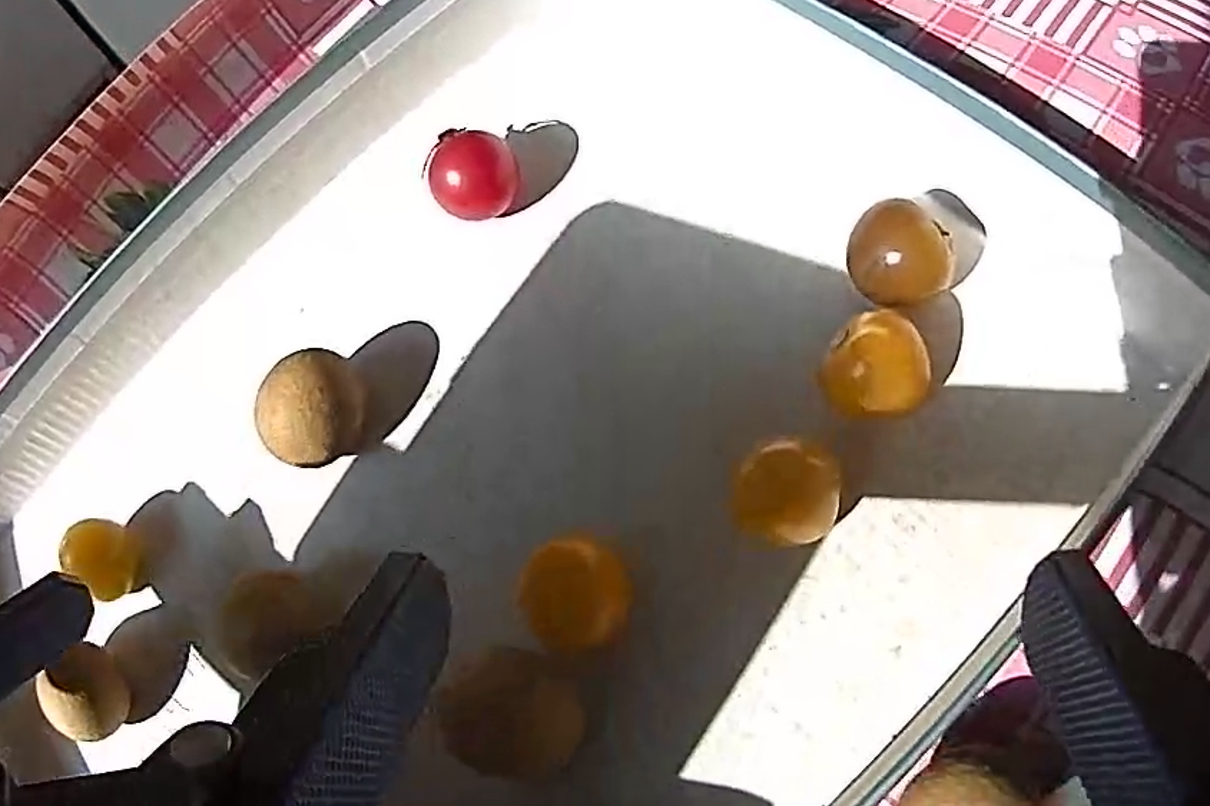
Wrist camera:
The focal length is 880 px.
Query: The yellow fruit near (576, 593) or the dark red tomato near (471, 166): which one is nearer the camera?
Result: yellow fruit
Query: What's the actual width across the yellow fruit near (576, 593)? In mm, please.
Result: 21
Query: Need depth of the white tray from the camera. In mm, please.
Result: 192
